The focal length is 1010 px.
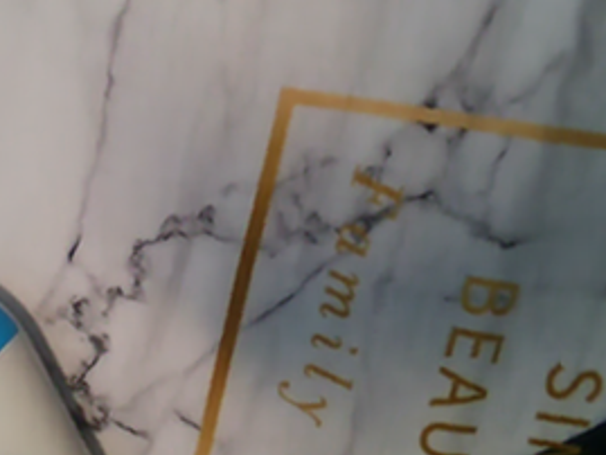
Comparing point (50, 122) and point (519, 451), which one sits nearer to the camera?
point (50, 122)

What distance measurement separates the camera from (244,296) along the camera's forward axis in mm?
361

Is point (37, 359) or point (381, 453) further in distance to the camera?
point (381, 453)

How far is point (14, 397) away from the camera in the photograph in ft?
1.10

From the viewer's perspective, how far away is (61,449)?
1.127 ft

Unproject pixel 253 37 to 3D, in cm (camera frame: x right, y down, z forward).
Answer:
(-1.7, -6.4, 34.5)

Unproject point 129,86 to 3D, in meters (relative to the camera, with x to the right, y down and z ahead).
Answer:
(-0.059, -0.048, 0.345)

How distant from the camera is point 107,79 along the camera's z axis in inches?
13.54

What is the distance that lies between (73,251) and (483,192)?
144mm

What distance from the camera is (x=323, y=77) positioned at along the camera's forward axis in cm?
34.9

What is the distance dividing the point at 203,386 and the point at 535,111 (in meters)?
0.15

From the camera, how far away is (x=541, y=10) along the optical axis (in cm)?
35.0

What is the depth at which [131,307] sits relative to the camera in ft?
1.18

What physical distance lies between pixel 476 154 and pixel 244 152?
3.10 inches

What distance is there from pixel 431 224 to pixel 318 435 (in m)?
0.09

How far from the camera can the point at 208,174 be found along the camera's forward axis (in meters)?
0.35

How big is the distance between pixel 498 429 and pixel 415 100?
0.399 feet

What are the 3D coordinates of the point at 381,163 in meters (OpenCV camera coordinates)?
(0.027, -0.022, 0.356)

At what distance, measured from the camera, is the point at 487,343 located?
370 mm

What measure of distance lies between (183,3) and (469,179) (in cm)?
11.5

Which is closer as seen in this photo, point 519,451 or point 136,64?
point 136,64
